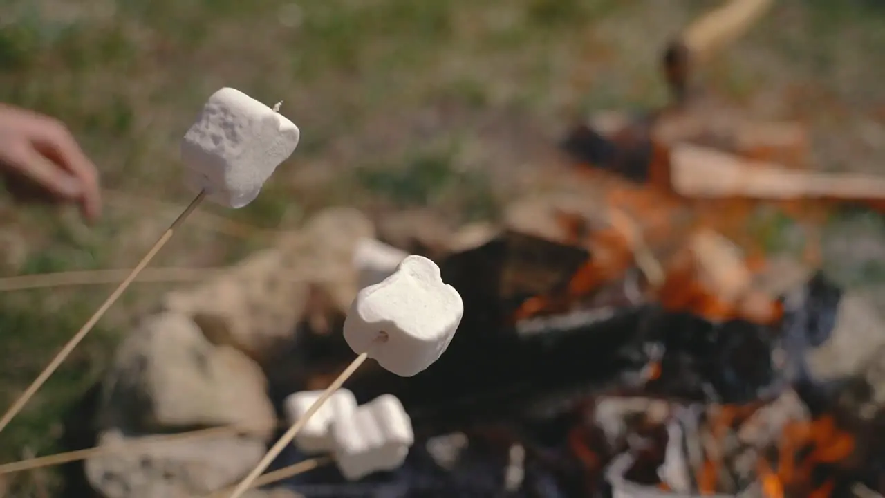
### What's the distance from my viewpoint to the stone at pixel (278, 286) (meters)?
0.819 m

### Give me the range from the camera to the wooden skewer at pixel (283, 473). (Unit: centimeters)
68.5 cm

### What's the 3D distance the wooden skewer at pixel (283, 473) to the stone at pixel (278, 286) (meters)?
0.179 m

